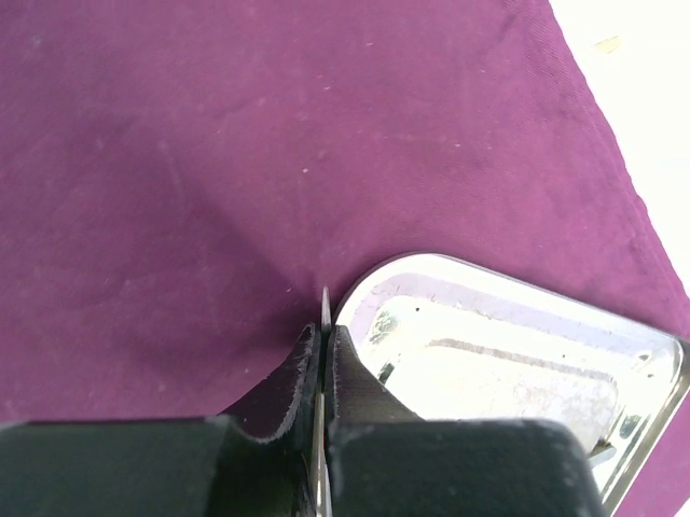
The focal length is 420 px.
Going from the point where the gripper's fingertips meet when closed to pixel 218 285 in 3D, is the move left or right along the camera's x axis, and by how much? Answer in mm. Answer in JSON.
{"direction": "left", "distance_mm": 35}

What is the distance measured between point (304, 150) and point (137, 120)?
4.8 centimetres

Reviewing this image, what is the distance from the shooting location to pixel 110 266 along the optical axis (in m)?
0.121

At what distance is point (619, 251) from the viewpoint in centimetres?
20.8

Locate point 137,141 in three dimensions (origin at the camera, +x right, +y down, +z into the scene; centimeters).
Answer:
(-5.9, -3.3, 11.4)

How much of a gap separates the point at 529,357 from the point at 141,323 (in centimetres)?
17.0

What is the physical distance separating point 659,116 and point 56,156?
0.785ft

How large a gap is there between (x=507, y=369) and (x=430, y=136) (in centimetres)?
11.8

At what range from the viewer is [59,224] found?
113 mm

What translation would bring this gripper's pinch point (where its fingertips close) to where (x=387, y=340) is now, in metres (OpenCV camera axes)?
(0.022, 0.007, 0.018)

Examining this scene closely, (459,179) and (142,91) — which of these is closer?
(142,91)

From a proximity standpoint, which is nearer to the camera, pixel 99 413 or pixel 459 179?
pixel 99 413

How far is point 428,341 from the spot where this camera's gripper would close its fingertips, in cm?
4.9

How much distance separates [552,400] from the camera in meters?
0.221

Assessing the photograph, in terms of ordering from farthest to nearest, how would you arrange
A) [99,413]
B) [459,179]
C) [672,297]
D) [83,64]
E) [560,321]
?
[672,297]
[560,321]
[459,179]
[99,413]
[83,64]

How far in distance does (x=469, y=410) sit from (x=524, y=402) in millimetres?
35

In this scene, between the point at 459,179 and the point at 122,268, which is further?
the point at 459,179

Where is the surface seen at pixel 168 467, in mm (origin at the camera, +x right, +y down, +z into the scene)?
(-14, 15, 31)

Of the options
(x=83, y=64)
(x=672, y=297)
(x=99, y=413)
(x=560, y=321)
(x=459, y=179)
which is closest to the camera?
(x=83, y=64)

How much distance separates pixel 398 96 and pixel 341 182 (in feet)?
0.112

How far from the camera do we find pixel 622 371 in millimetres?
237

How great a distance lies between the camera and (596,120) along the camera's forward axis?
17.6cm

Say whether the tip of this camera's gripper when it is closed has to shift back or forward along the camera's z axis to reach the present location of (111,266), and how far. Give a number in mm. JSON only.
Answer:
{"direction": "back", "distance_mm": 27}

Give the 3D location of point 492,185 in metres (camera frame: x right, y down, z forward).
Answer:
(0.055, -0.030, 0.165)

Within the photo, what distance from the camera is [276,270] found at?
141mm

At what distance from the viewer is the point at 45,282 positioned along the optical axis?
0.381 ft

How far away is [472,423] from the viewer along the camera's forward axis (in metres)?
0.034
